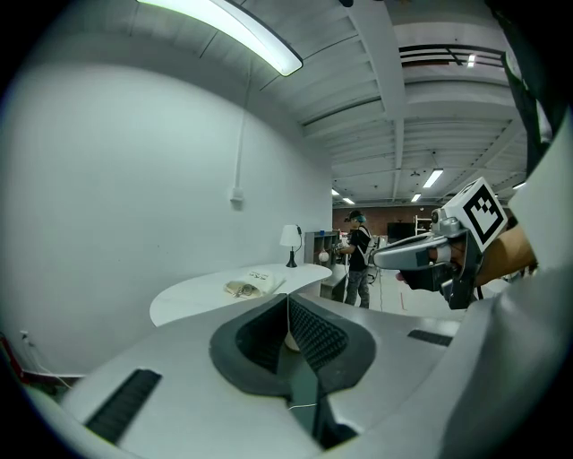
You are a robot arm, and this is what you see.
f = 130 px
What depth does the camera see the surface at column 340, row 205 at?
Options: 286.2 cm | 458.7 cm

458.7 cm

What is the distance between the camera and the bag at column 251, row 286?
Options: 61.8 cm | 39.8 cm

61.8 cm

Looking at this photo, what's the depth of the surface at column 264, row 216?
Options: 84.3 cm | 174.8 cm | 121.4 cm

121.4 cm

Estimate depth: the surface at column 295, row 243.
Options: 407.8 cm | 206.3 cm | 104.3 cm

104.3 cm

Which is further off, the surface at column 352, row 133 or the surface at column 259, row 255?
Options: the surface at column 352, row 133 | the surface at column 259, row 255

the surface at column 352, row 133

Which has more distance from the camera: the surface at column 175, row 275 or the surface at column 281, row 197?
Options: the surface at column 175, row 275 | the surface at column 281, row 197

the surface at column 281, row 197

